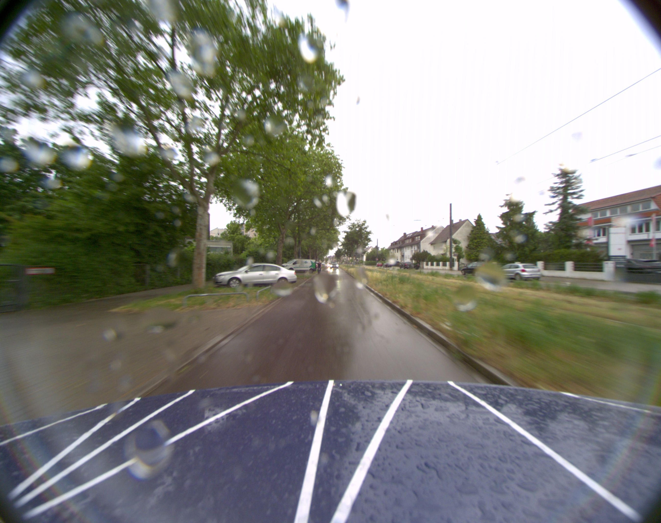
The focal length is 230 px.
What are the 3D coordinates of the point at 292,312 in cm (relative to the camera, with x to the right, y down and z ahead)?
(-132, 162, 779)

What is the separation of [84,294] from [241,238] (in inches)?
1033

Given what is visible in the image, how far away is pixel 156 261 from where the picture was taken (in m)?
11.8

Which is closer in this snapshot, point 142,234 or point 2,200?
point 142,234

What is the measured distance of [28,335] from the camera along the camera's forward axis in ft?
16.6

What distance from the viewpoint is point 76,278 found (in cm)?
816

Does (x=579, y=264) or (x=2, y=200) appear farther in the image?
(x=579, y=264)

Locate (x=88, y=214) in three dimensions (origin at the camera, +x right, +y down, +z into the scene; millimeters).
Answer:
(-10919, -2209, 10398)

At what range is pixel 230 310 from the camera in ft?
25.4

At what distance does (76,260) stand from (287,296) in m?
7.76

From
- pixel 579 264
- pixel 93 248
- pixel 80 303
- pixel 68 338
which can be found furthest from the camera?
pixel 579 264

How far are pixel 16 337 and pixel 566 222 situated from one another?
113ft

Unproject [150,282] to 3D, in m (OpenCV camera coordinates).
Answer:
(-8.95, 0.92, 11.44)

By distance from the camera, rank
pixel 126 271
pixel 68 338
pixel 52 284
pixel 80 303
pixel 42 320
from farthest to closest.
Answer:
pixel 126 271
pixel 80 303
pixel 52 284
pixel 42 320
pixel 68 338

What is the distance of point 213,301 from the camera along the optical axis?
334 inches

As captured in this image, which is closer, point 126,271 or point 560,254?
point 126,271

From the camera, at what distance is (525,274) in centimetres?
1921

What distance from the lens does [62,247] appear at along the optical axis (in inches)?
313

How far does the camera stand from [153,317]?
6.74 m

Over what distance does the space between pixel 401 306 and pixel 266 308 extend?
187 inches

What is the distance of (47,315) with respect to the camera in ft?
22.6

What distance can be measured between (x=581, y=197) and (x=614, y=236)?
5.64m

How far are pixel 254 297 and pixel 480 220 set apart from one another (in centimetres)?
5273
